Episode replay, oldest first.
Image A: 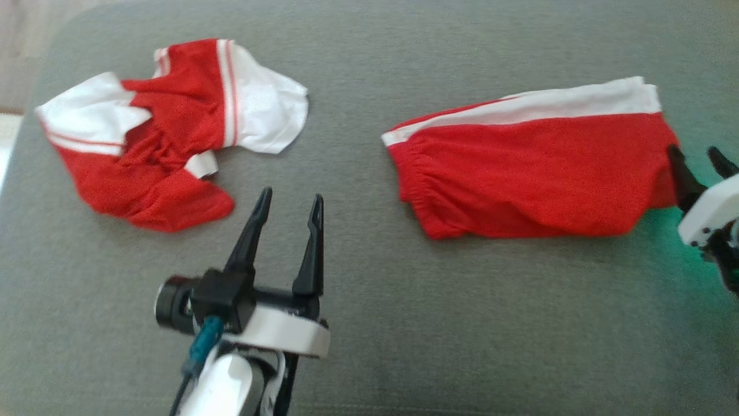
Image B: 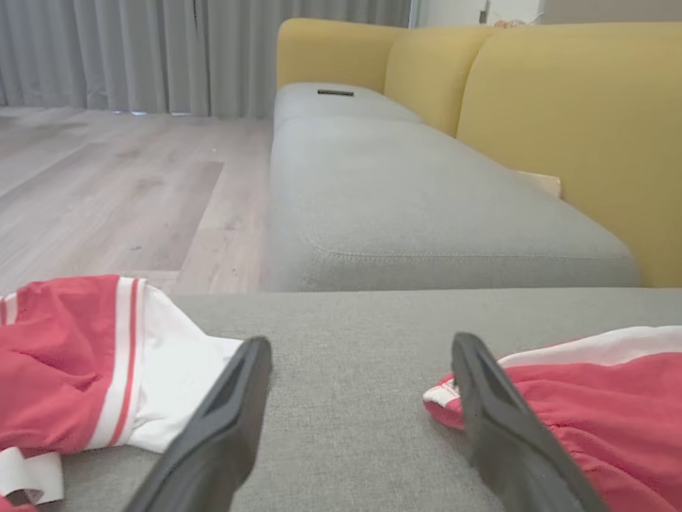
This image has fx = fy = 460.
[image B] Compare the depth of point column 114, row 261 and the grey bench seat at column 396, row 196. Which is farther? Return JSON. {"result": "point column 114, row 261"}
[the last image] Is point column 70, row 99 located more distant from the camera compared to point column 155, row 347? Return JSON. {"result": true}
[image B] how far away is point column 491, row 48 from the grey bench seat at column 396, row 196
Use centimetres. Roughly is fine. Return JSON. {"result_cm": 97}
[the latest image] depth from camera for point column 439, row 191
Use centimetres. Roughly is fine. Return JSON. {"result_cm": 81}
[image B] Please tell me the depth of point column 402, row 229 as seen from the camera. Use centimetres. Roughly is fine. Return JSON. {"result_cm": 67}
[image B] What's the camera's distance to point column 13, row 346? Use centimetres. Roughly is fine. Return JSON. {"result_cm": 26}
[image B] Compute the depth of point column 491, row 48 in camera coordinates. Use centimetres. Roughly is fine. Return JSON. {"result_cm": 148}
